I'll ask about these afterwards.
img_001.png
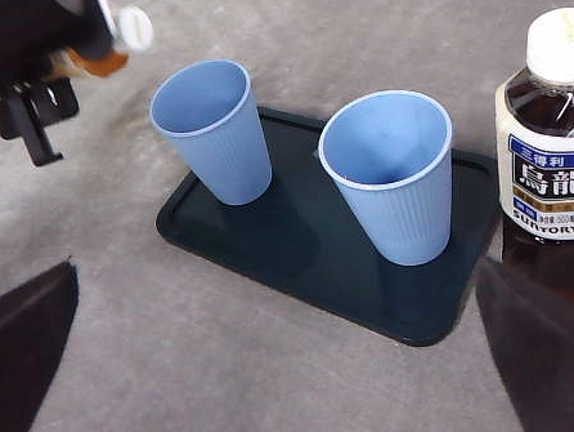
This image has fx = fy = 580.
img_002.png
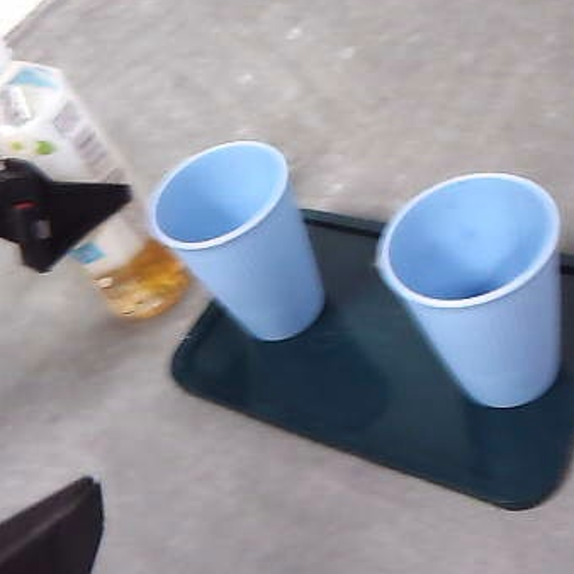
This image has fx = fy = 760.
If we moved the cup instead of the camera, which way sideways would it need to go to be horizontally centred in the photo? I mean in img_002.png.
Left.
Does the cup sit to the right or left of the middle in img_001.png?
Right.
